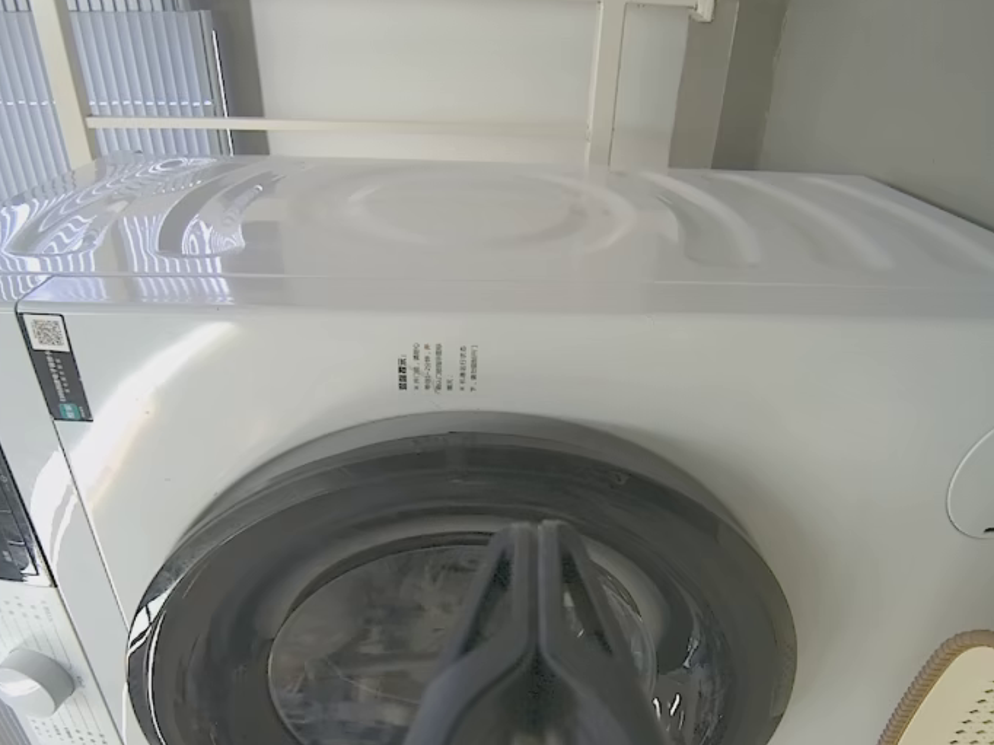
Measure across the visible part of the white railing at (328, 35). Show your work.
Actual size: about 79.4 cm
Edges: (38, 35), (623, 35)
Apparent size = 623 - 38 = 585 px
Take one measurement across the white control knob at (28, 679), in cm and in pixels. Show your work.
Actual size: about 5.0 cm
Edges: (7, 658), (56, 707)
Apparent size = sqrt((56 - 7)^2 + (707 - 658)^2) = 69 px
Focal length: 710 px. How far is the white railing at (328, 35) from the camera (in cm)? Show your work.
Depth = focal length * actual size / apparent size = 710 * 79.4 / 585 = 96.4 cm
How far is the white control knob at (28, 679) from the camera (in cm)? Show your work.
Depth = focal length * actual size / apparent size = 710 * 5.0 / 69 = 51.4 cm
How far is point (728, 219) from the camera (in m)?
0.543
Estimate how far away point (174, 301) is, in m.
0.369
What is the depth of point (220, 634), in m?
0.457
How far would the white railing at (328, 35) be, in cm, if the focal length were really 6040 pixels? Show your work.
Depth = focal length * actual size / apparent size = 6040 * 79.4 / 585 = 819.8 cm
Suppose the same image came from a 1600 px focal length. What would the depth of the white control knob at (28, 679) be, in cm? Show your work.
Depth = focal length * actual size / apparent size = 1600 * 5.0 / 69 = 115.9 cm
